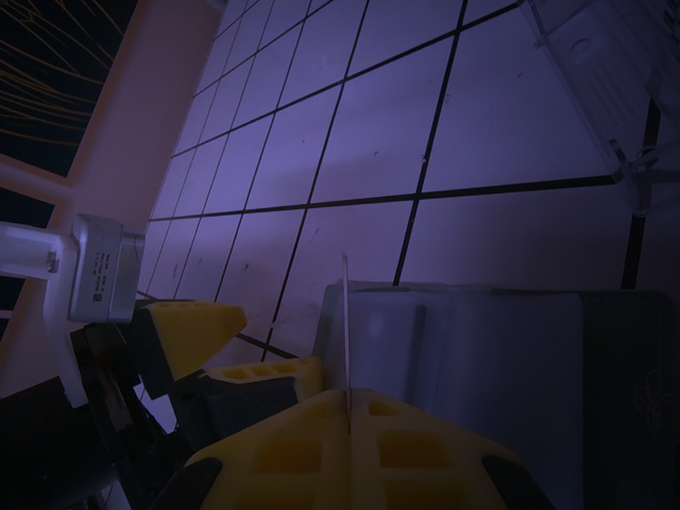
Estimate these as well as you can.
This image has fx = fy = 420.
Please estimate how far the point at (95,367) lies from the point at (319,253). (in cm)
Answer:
13.6 cm.
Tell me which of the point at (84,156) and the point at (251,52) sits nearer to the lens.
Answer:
The point at (251,52).
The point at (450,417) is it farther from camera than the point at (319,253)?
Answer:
No.
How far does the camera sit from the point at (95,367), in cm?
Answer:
18.8 cm.
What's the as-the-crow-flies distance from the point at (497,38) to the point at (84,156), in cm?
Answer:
61.6 cm.
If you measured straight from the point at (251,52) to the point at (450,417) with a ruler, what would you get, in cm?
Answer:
47.6 cm.
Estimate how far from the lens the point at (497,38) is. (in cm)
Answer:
20.8 cm.
